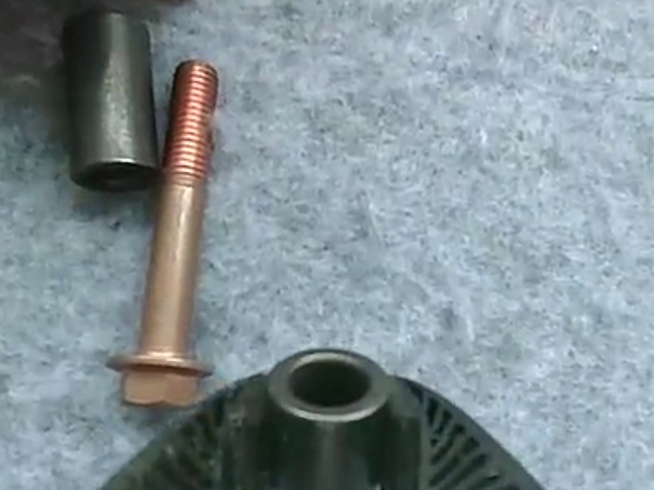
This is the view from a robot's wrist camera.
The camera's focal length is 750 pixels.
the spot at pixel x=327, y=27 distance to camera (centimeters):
17.5
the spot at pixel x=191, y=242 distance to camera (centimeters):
16.1
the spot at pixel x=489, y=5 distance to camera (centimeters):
17.4
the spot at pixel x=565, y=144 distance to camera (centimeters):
16.7
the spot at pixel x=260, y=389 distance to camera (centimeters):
11.9
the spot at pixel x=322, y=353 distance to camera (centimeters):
12.1
